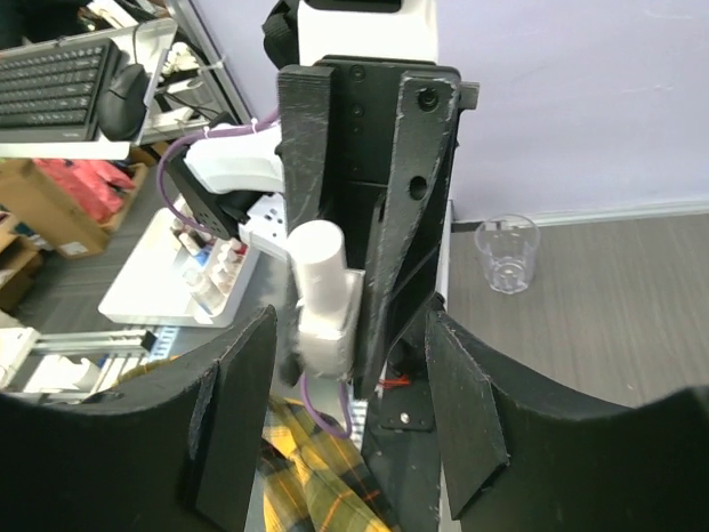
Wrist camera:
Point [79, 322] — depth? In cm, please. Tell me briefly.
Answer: Point [79, 322] sits 212.5 cm from the camera.
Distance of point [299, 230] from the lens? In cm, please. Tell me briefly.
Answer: The distance from the camera to point [299, 230] is 13.4 cm.
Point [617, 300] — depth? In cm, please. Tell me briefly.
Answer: The distance from the camera to point [617, 300] is 58.6 cm.
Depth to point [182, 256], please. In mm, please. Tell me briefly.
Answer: Looking through the camera, point [182, 256] is about 844 mm away.
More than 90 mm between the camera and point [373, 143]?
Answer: yes
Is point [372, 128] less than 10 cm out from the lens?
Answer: no
